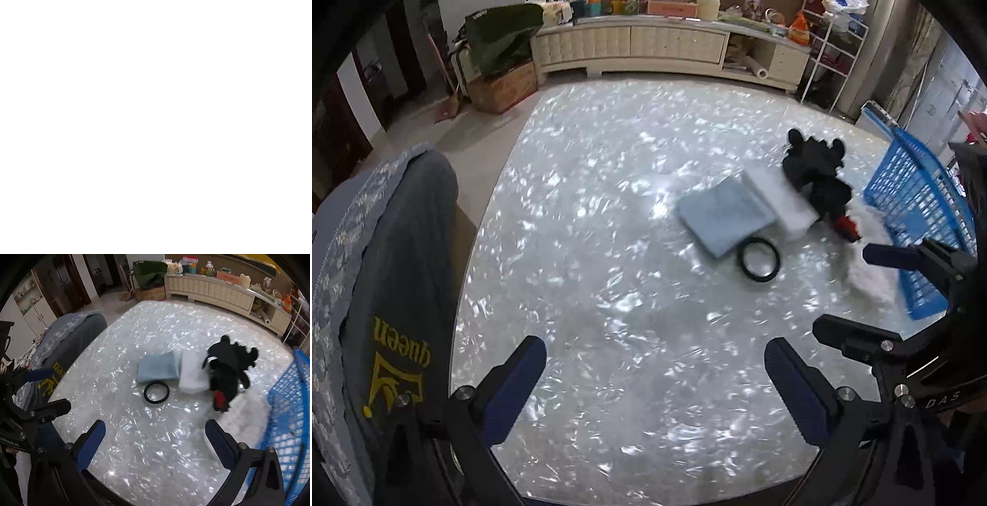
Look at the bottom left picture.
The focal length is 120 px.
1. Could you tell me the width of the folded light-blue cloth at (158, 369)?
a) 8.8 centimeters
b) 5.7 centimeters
a
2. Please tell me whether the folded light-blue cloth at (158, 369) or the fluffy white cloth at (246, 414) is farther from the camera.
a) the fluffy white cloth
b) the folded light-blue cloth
b
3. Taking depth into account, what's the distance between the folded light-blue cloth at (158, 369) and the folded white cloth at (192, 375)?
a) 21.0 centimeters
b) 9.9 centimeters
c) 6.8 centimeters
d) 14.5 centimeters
c
